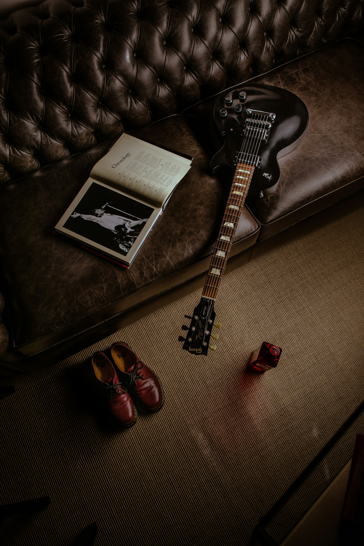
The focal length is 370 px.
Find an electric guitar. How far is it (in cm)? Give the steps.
Pixel: (255, 174)
Edge pixels: (193, 354), (272, 87)
Span in the image = sqrt((272 - 193)^2 + (354 - 87)^2) = 278 px
True span ≈ 97.8 cm
Depth = focal length * true span / span in the image = 370 * 97.8 / 278 = 130.2 cm
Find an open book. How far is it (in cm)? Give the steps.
Pixel: (123, 198)
Edge pixels: (83, 247), (164, 149)
Span in the image = sqrt((164 - 83)^2 + (247 - 149)^2) = 127 px
True span ≈ 42.2 cm
Depth = focal length * true span / span in the image = 370 * 42.2 / 127 = 122.9 cm
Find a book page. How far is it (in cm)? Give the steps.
Pixel: (108, 220)
Edge pixels: (66, 211), (149, 230)
Span in the image = sqrt((149 - 66)^2 + (230 - 211)^2) = 85 px
True span ≈ 27.8 cm
Depth = focal length * true span / span in the image = 370 * 27.8 / 85 = 121.0 cm
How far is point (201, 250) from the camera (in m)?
1.234
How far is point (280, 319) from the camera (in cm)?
152.5
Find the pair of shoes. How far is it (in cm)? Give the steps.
Pixel: (127, 383)
Edge pixels: (111, 346), (152, 412)
Span in the image = sqrt((152 - 111)^2 + (412 - 346)^2) = 78 px
True span ≈ 28.2 cm
Depth = focal length * true span / span in the image = 370 * 28.2 / 78 = 133.8 cm
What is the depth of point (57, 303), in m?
1.149
